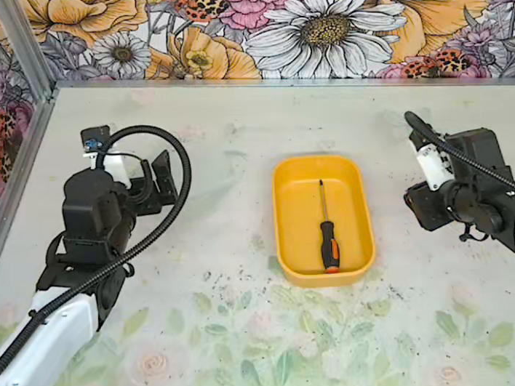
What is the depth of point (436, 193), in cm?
80.4
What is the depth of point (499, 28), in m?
1.17
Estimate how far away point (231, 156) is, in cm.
110.9
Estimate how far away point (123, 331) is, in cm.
88.3
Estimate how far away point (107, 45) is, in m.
1.20
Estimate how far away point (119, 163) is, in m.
0.74
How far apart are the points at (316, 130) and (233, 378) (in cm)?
51.6
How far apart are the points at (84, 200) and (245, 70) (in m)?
0.69
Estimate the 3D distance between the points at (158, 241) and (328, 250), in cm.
40.6
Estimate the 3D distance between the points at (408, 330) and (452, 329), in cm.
7.1
